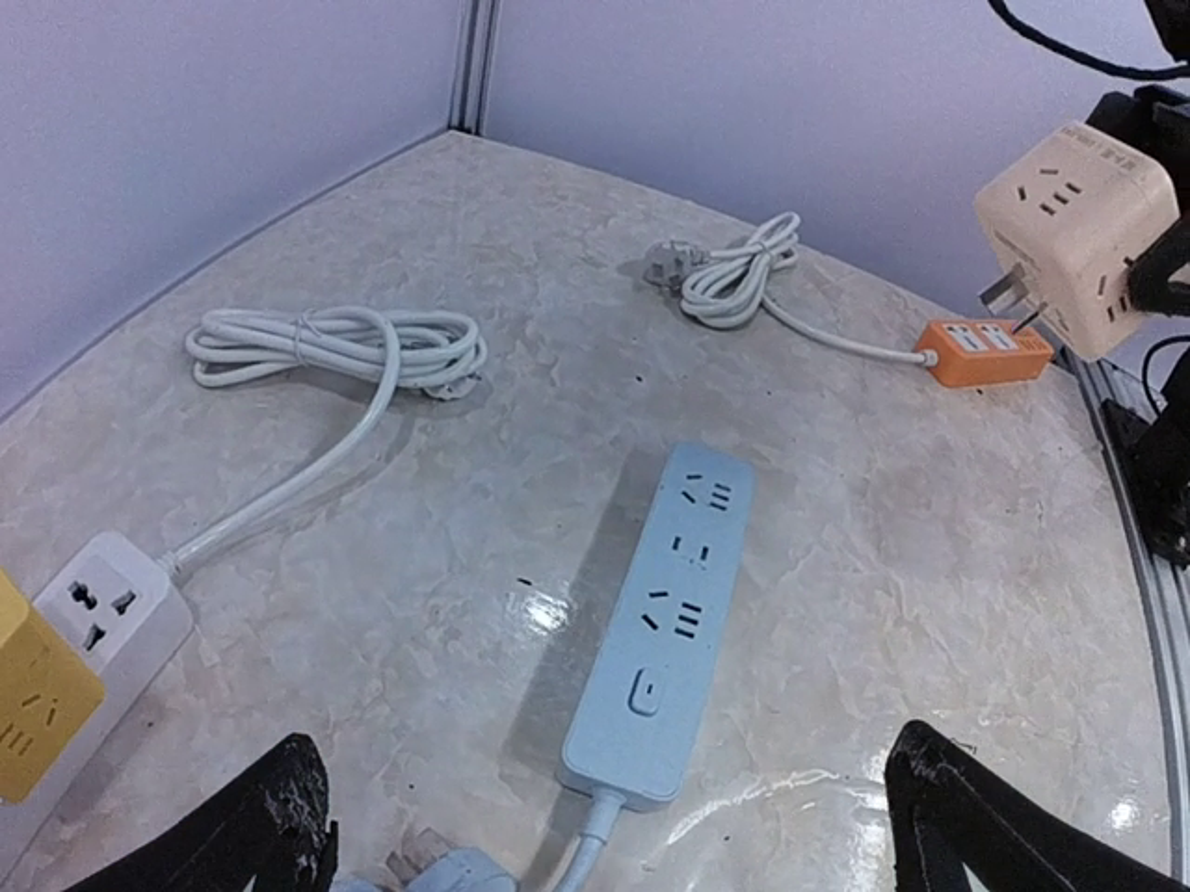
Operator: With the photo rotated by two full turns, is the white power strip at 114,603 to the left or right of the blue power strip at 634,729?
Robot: left
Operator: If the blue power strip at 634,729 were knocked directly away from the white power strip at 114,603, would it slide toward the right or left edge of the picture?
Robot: right
